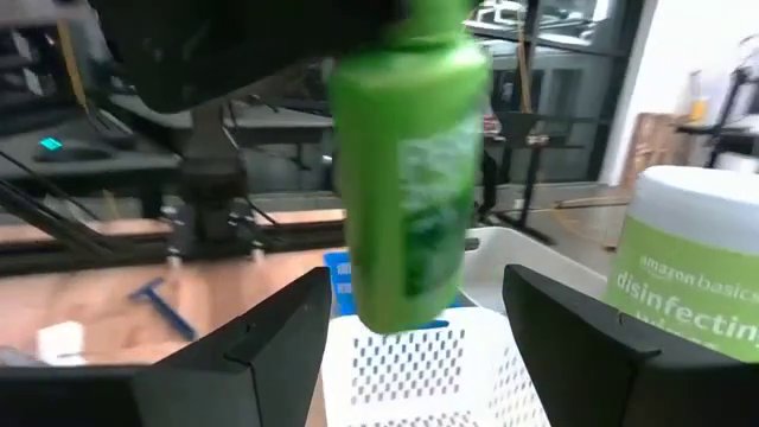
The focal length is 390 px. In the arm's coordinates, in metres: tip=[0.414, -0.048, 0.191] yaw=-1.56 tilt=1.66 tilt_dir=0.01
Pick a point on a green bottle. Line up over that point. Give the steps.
Green bottle: pixel (407, 87)
Spot straight below the gripper: (423, 301)
Error right in the image ≈ -0.009 m
Error up in the image ≈ -0.017 m (measured parallel to the ground, though from here the point appears above the landing spot)
Image right, in the arm's axes = (cos(yaw), sin(yaw)) = (cos(-1.56), sin(-1.56)) = (0.011, -1.000)
Image up, in the arm's axes = (-sin(yaw), cos(yaw)) = (1.000, 0.011)
Move = error right * image right + error up * image up = -0.009 * (0.011, -1.000) + (-0.017) * (1.000, 0.011) = (-0.017, 0.009) m
Goal = tip + move = (0.414, -0.048) + (-0.017, 0.009) = (0.397, -0.039) m
Distance to move = sqrt((-0.017)^2 + 0.009^2) = 0.019 m
Lined up already (within 0.02 m)? 0.019 < 0.02, so yes
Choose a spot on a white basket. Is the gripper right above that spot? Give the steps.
White basket: pixel (441, 377)
Spot straight below the gripper: (423, 301)
Error right in the image ≈ 0.044 m
Error up in the image ≈ 0.174 m (measured parallel to the ground, though from here the point appears below the landing spot)
Image right, in the arm's axes = (cos(yaw), sin(yaw)) = (cos(-1.56), sin(-1.56)) = (0.011, -1.000)
Image up, in the arm's axes = (-sin(yaw), cos(yaw)) = (1.000, 0.011)
Move = error right * image right + error up * image up = 0.044 * (0.011, -1.000) + 0.174 * (1.000, 0.011) = (0.174, -0.042) m
Goal = tip + move = (0.414, -0.048) + (0.174, -0.042) = (0.588, -0.090) m
Distance to move = sqrt(0.174^2 + (-0.042)^2) = 0.179 m
Lined up (within 0.02 m)? 0.179 >= 0.02, so no
